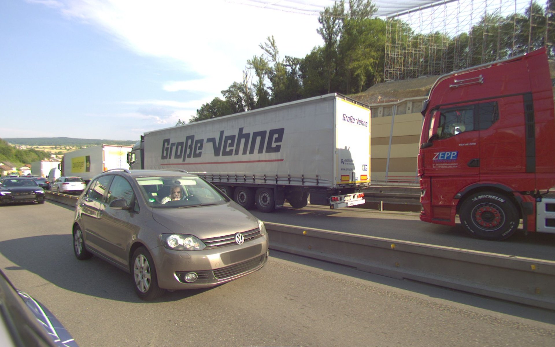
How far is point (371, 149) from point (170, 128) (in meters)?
10.7

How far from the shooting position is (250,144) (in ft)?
38.0

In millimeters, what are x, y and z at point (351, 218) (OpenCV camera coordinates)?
(2635, 1498, 9637)

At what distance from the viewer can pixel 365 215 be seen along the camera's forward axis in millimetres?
10279

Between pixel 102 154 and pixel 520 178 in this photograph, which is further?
pixel 102 154

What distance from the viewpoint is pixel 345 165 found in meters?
9.23

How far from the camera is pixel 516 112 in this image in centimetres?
592

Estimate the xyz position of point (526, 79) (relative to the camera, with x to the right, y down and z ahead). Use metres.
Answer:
(5.15, -1.83, 5.86)

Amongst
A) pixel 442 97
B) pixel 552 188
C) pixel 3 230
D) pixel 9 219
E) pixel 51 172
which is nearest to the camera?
pixel 552 188

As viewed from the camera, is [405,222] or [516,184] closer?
[516,184]

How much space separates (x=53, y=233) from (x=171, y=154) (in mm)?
8555

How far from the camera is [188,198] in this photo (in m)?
5.32

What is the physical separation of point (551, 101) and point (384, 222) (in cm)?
472

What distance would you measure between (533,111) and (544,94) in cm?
34

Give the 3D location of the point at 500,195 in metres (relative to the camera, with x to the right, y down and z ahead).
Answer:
(4.77, 0.46, 6.05)

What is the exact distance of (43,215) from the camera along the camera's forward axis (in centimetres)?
1148

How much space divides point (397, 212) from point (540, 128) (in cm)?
578

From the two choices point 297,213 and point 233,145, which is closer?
point 297,213

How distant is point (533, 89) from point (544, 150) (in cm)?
119

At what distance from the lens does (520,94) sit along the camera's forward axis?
5898mm

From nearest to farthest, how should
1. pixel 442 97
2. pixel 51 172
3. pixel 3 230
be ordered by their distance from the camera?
pixel 442 97 → pixel 3 230 → pixel 51 172

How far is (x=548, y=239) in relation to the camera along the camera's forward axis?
236 inches

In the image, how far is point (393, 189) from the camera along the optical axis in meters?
11.1
